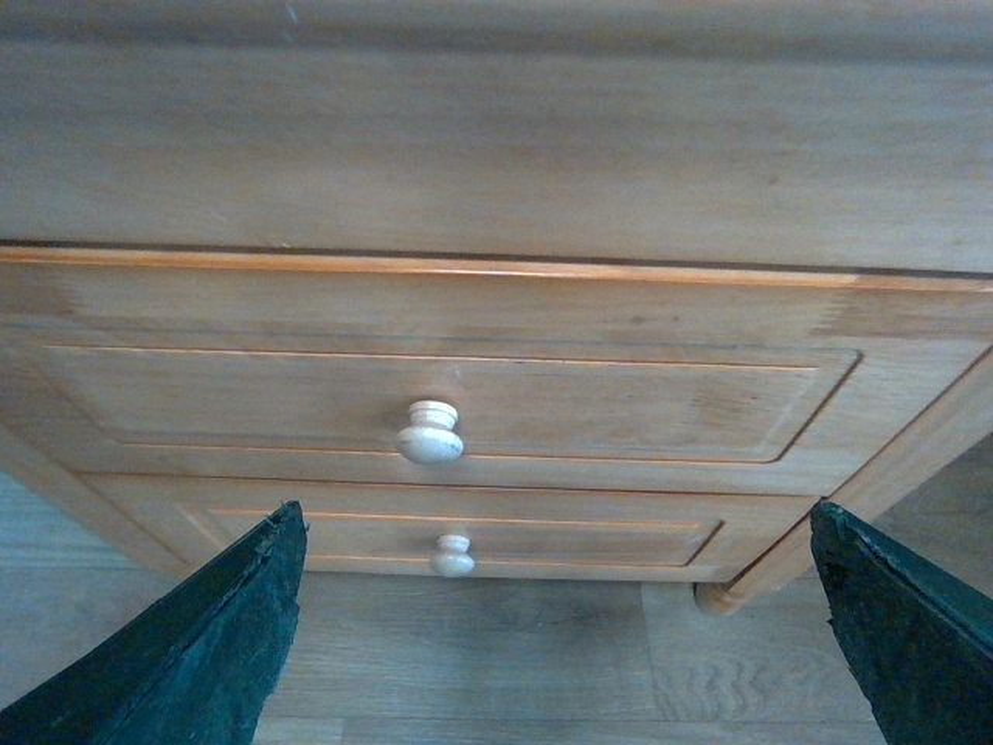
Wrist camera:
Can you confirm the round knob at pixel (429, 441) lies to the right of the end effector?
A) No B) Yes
A
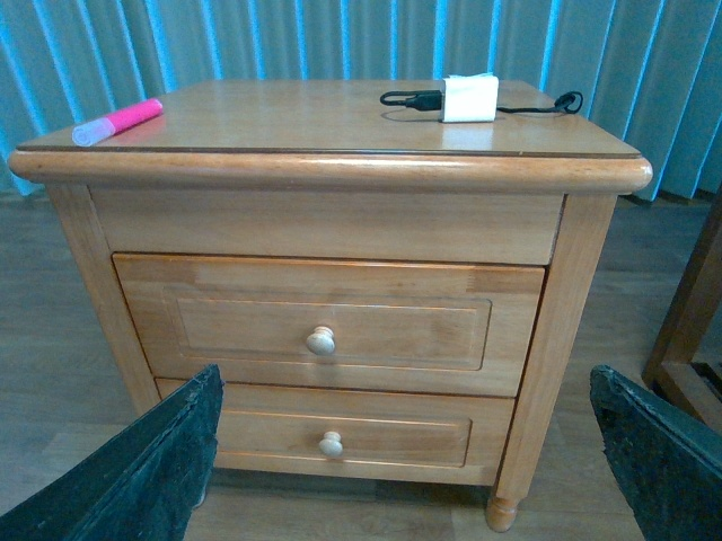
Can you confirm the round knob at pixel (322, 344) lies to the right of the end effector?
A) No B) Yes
A
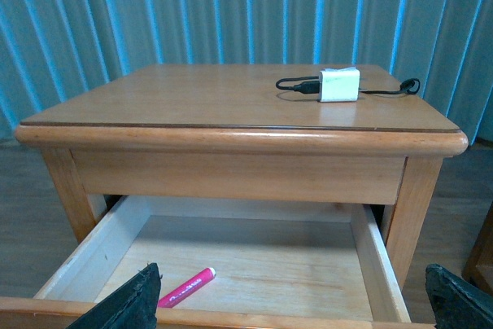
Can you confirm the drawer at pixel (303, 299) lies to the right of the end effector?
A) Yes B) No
A
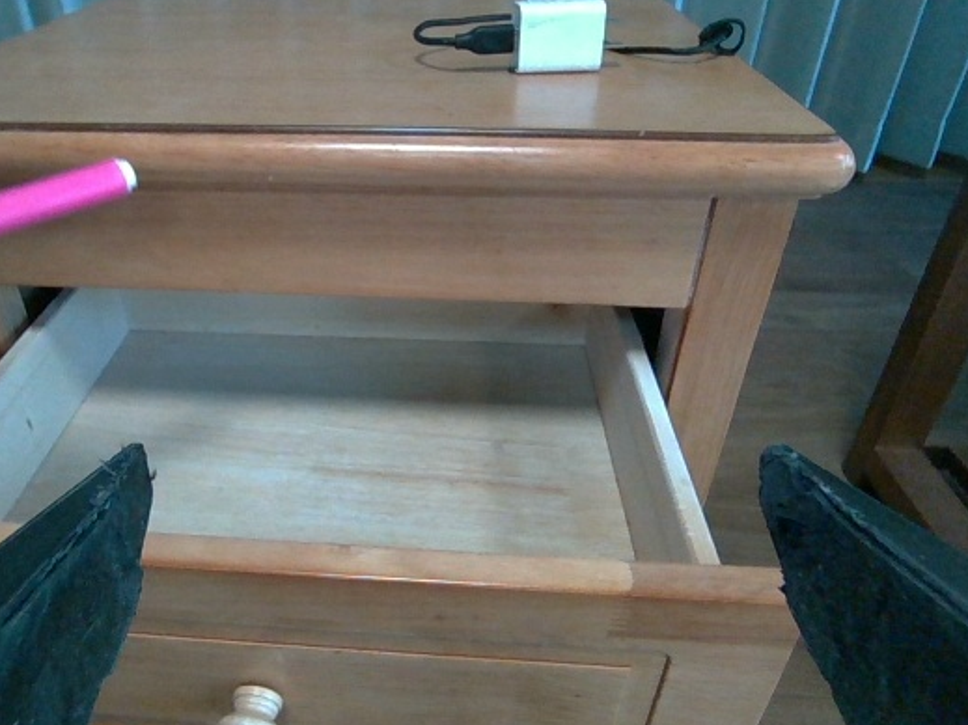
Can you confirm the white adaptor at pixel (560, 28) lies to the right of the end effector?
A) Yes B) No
A
